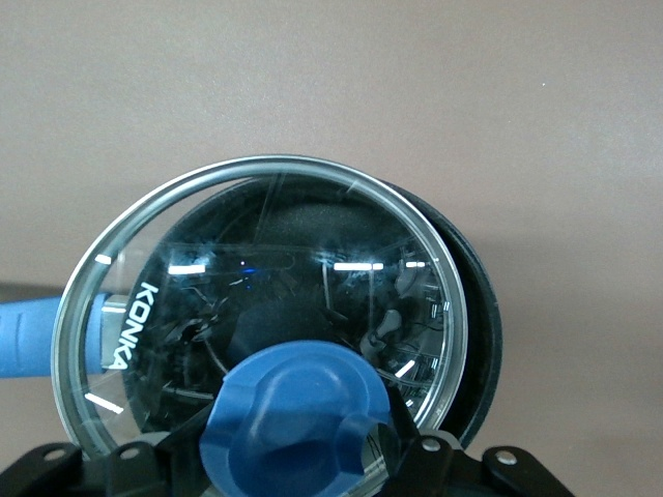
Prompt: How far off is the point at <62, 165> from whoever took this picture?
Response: ~23.8 cm.

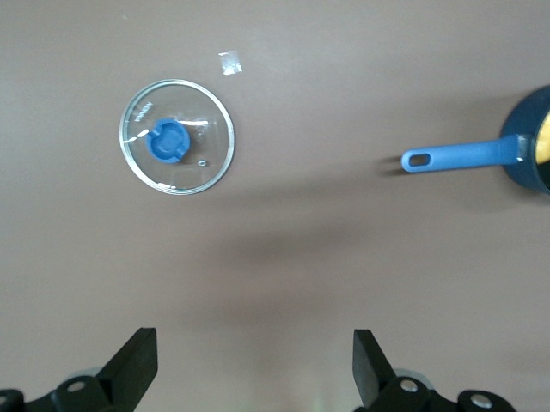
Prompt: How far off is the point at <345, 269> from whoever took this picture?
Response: ~55.8 cm.

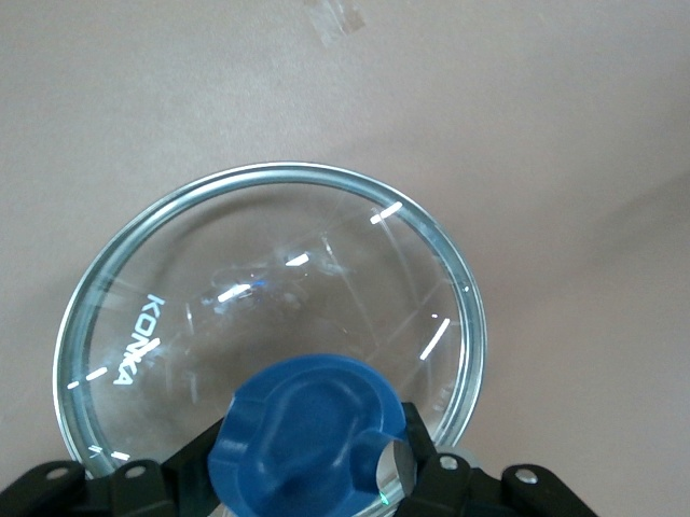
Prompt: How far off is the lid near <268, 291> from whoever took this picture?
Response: ~18.8 cm.

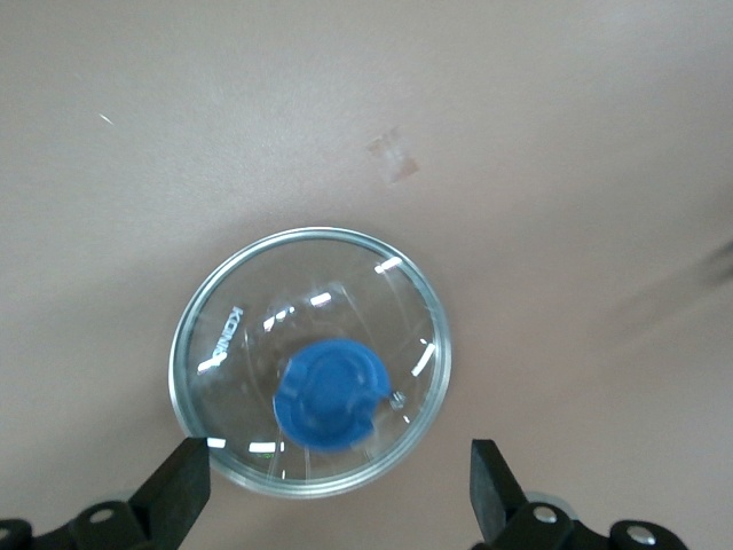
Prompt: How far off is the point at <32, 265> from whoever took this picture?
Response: ~24.0 cm.

